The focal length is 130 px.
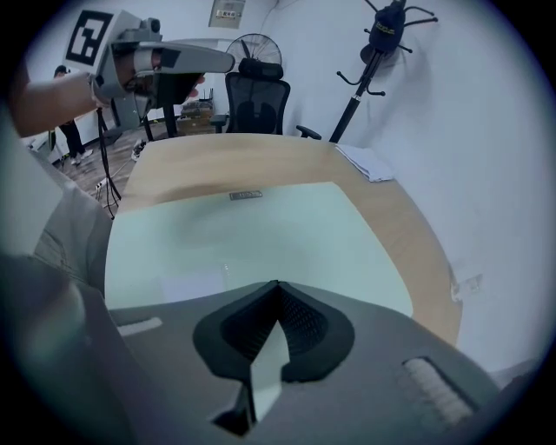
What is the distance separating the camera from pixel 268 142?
0.357 m

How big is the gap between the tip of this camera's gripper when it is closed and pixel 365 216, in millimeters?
281

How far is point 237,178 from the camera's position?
0.802 feet

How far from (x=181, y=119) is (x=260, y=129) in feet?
6.073

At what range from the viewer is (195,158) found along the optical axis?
0.818 ft

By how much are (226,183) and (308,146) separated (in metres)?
0.329

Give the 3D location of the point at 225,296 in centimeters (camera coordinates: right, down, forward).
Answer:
(-3.4, 5.1, 7.5)

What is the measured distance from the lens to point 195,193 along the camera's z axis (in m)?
0.202

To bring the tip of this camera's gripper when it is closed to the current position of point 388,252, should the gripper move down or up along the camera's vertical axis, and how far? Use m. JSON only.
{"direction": "down", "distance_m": 0.023}

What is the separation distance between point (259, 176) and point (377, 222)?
0.301 m

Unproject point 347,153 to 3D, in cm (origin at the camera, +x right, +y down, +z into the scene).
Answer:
(27.2, -25.5, 45.2)

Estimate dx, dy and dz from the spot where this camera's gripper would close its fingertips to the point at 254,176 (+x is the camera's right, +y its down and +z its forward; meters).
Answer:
(-0.042, -0.139, 0.153)

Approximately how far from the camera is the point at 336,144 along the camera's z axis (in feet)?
1.580

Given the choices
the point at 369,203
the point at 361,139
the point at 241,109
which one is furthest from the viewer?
the point at 241,109

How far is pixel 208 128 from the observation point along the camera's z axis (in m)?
1.794

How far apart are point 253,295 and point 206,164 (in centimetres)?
26.9

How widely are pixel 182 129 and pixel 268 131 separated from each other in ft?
6.020

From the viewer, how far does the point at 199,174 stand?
22.7cm

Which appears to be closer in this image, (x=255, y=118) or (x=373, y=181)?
(x=373, y=181)

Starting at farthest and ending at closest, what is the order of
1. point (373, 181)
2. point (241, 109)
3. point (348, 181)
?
point (241, 109)
point (373, 181)
point (348, 181)

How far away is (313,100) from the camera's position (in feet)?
2.809

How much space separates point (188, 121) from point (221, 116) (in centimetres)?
194.4

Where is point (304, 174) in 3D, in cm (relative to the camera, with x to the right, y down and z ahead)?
(6.4, -10.6, 30.6)

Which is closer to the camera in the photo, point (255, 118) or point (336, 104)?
point (336, 104)

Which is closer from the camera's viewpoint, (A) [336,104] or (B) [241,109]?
(A) [336,104]

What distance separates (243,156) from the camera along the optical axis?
0.952ft

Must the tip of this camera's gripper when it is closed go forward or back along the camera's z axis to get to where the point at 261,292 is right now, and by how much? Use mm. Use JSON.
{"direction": "back", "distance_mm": 21}
